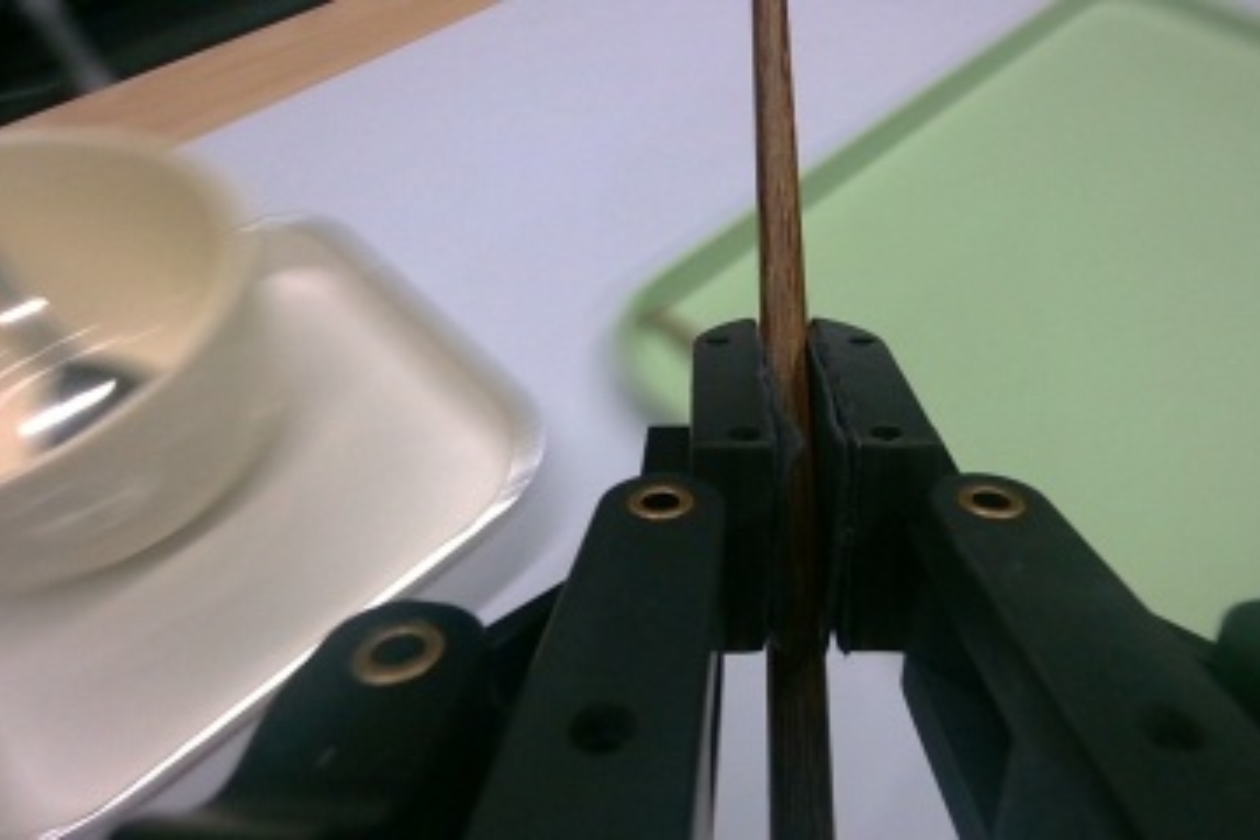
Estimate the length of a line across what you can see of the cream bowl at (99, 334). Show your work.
Physical size: about 11.0 cm
Edges: (131, 141), (131, 554)
Size in the image = 554 - 141 = 413 px
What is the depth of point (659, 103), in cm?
33.5
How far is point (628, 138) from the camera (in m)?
0.320
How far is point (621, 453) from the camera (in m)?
0.227
